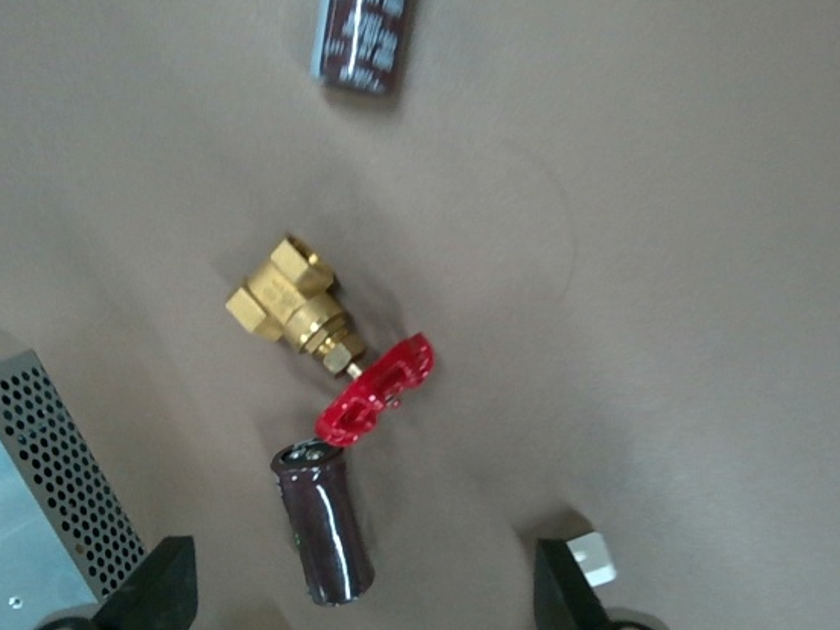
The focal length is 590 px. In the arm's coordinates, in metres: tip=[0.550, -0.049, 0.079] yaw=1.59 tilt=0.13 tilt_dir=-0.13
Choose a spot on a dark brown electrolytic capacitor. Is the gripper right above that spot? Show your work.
Dark brown electrolytic capacitor: pixel (311, 467)
Spot straight below the gripper: (381, 453)
Offset right in the picture ≈ -0.025 m
Offset up in the picture ≈ 0.005 m (measured in the arm's xy plane; from this camera angle, the point appears below the landing spot)
Picture right, in the arm's axes = (cos(yaw), sin(yaw)) = (cos(1.59), sin(1.59)) = (-0.019, 1.000)
Picture up, in the arm's axes = (-sin(yaw), cos(yaw)) = (-1.000, -0.019)
Move = offset right × picture right + offset up × picture up = -0.025 × (-0.019, 1.000) + 0.005 × (-1.000, -0.019) = (-0.005, -0.025) m
New position = tip + move = (0.550, -0.049) + (-0.005, -0.025) = (0.545, -0.074) m
Distance to move = √((-0.005)² + (-0.025)²) = 0.025 m
Lined up (within 0.02 m)? 0.025 ≥ 0.02, so no
